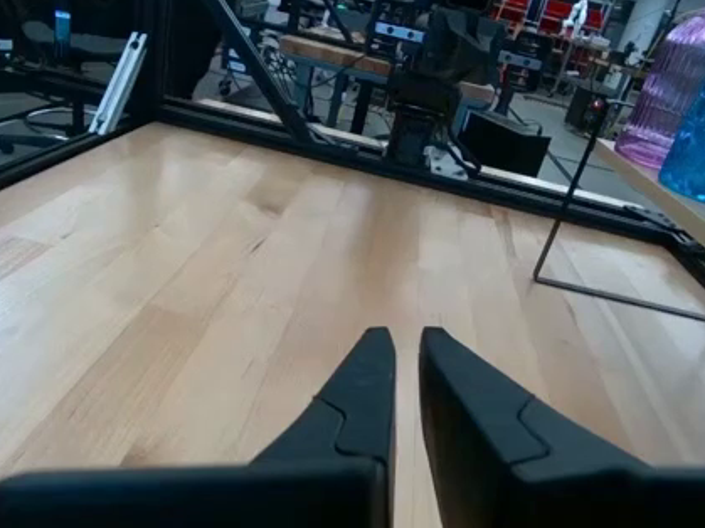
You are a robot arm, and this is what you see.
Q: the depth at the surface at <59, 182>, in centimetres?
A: About 50.8cm
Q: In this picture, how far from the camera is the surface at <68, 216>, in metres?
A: About 0.452m
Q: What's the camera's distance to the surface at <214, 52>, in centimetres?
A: About 77.8cm
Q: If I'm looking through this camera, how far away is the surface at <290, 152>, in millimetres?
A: About 735mm
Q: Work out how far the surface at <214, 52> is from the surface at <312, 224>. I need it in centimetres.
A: About 38.6cm
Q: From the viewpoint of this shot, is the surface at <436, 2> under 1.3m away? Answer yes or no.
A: Yes
